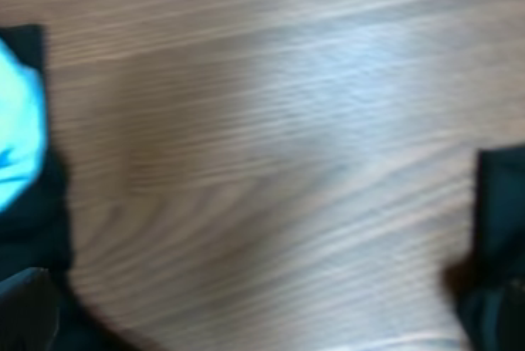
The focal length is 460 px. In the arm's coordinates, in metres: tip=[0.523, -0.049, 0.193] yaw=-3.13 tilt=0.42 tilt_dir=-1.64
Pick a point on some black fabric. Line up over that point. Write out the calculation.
Black fabric: pixel (20, 242)
Going straight down, the gripper lands at: (265, 175)
Error right in the image ≈ -0.142 m
Error up in the image ≈ -0.038 m
Image right, in the arm's axes = (cos(yaw), sin(yaw)) = (cos(-3.13), sin(-3.13)) = (-1.000, -0.012)
Image up, in the arm's axes = (-sin(yaw), cos(yaw)) = (0.012, -1.000)
Move = error right * image right + error up * image up = -0.142 * (-1.000, -0.012) + (-0.038) * (0.012, -1.000) = (0.142, 0.040) m
Goal = tip + move = (0.523, -0.049) + (0.142, 0.040) = (0.665, -0.009) m
Distance to move = sqrt(0.142^2 + 0.040^2) = 0.148 m
Lined up before the move (within 0.02 m)? 0.148 >= 0.02, so no
